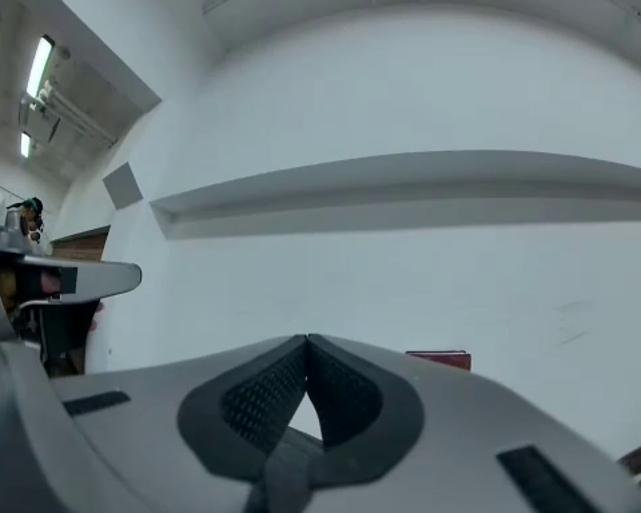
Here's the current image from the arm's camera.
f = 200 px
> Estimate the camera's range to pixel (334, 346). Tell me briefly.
The range from the camera to pixel (334, 346) is 10.0 centimeters.
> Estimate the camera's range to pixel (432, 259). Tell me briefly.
The range from the camera to pixel (432, 259) is 55.8 centimeters.
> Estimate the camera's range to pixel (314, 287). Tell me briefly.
The range from the camera to pixel (314, 287) is 63.3 centimeters.
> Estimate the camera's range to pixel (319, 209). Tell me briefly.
The range from the camera to pixel (319, 209) is 69.7 centimeters.
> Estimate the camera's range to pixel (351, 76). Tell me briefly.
The range from the camera to pixel (351, 76) is 63.1 centimeters.
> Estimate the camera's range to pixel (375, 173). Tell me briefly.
The range from the camera to pixel (375, 173) is 58.5 centimeters.
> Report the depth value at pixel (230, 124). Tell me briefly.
The camera's distance to pixel (230, 124) comes out to 75.1 centimeters.
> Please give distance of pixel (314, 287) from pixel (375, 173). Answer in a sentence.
Taking depth into account, pixel (314, 287) and pixel (375, 173) are 40.7 centimeters apart.
